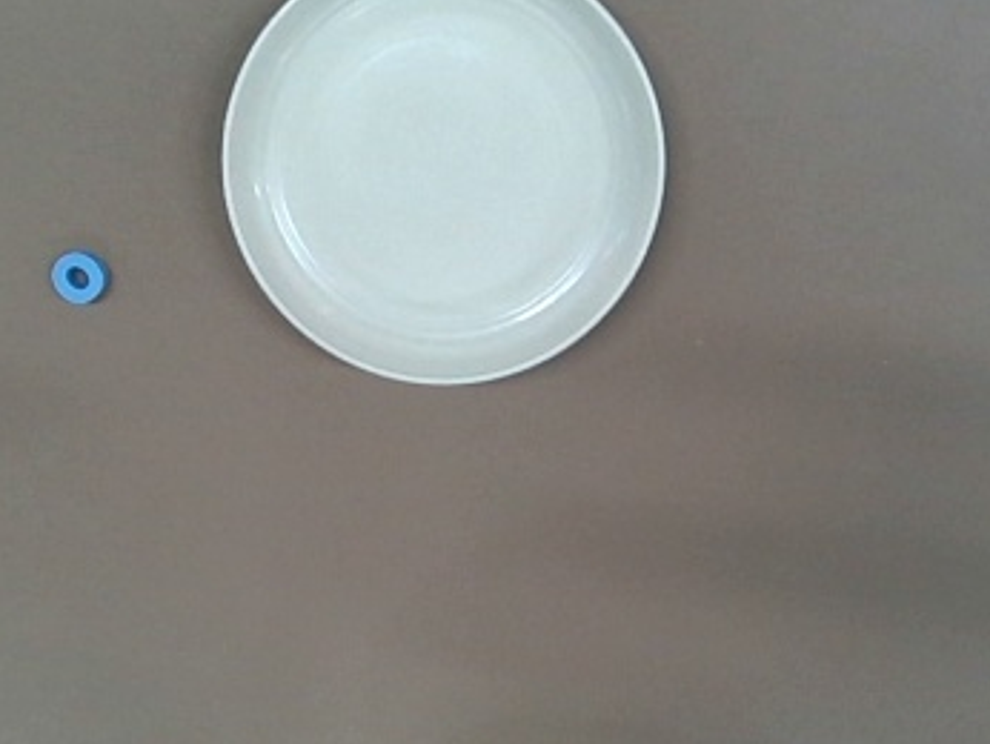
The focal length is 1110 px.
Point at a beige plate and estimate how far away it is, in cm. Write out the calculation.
Location: (444, 158)
Opposite edges: (221, 161), (665, 161)
Apparent size = 665 - 221 = 444 px
Real size ≈ 19.9 cm
Distance = focal length * real size / apparent size = 1110 * 19.9 / 444 = 49.8 cm
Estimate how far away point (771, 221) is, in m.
0.525
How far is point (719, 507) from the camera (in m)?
0.572
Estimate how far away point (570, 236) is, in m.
0.525
